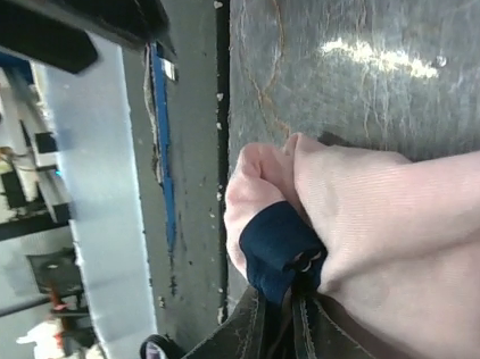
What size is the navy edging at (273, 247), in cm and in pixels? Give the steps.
Actual span: about 2.4 cm
Opposite edges: (250, 221), (308, 288)
Apparent span = sqrt((308 - 250)^2 + (288 - 221)^2) = 89 px
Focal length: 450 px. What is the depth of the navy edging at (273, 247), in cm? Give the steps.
Distance = focal length * actual span / apparent span = 450 * 2.4 / 89 = 12.1 cm
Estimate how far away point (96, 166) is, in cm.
40.7
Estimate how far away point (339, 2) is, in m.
0.11
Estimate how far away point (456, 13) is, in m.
0.08
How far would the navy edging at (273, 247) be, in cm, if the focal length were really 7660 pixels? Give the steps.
Distance = focal length * actual span / apparent span = 7660 * 2.4 / 89 = 206.6 cm
